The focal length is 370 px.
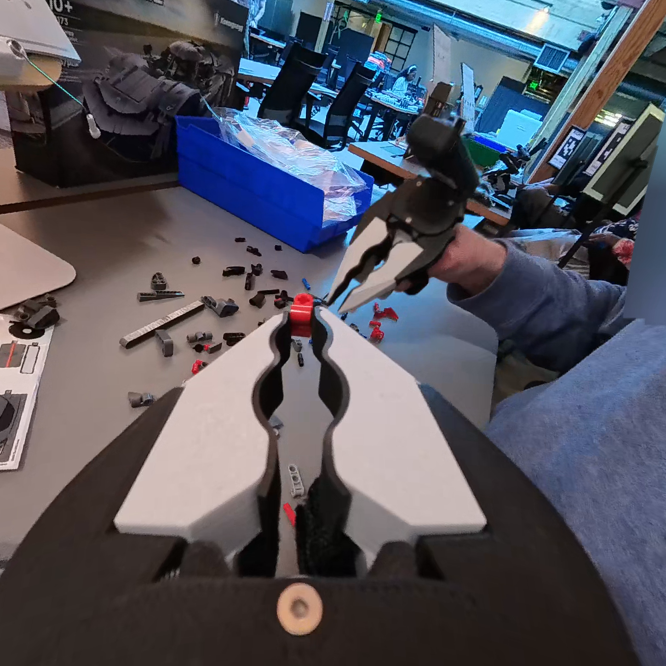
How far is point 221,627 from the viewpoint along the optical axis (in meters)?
0.044

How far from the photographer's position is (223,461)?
72 mm

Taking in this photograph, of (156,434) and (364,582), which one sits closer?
(364,582)

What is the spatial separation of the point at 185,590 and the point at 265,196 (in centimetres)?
58.2

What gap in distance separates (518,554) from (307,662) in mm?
37

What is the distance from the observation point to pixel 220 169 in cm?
58.3

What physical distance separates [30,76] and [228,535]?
409mm

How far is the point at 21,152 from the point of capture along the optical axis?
1.538 feet

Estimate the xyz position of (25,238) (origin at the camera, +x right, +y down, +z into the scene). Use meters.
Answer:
(-0.328, -0.099, 0.371)

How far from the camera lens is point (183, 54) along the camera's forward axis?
572 mm

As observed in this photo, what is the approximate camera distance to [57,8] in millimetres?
394

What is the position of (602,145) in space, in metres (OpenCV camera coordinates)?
(1.517, -1.064, 2.330)

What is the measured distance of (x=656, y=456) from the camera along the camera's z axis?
0.227 m

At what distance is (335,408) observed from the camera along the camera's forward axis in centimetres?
9.8

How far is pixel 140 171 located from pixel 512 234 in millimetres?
2100

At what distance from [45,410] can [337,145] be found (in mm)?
3734

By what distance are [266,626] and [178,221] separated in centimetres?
57.3

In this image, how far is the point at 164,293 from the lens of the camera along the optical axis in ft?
1.254

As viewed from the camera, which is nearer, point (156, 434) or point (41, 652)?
point (41, 652)

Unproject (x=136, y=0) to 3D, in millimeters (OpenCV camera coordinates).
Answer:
(-251, -417, 469)

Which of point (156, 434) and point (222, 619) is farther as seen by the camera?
point (156, 434)
